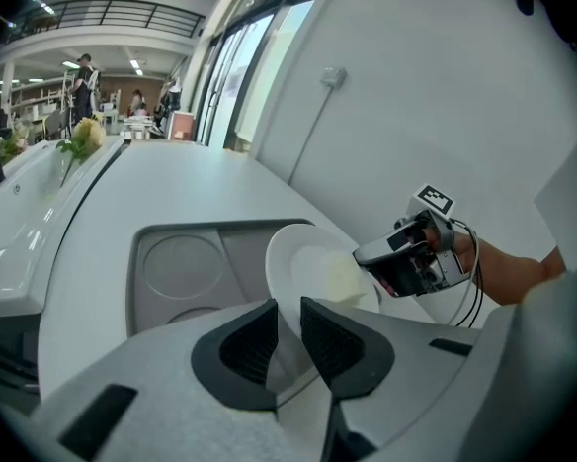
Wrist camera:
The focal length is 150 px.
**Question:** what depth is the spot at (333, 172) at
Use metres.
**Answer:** About 0.551 metres from the camera.

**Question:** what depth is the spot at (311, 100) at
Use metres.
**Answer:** About 0.542 metres from the camera.

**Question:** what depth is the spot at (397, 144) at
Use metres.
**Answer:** About 0.382 metres from the camera.

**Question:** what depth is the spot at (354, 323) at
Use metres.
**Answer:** About 0.071 metres from the camera.

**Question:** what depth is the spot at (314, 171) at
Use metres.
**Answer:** About 0.604 metres from the camera.

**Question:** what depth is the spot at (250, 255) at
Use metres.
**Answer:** About 0.218 metres from the camera.

